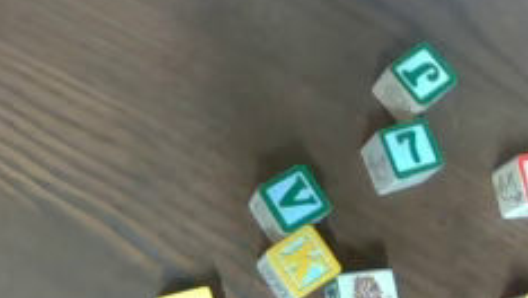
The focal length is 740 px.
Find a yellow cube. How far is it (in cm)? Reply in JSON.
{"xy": [301, 269], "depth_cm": 38.1}
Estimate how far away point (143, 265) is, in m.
0.41
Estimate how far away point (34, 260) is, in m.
0.41
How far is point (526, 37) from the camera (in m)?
0.45
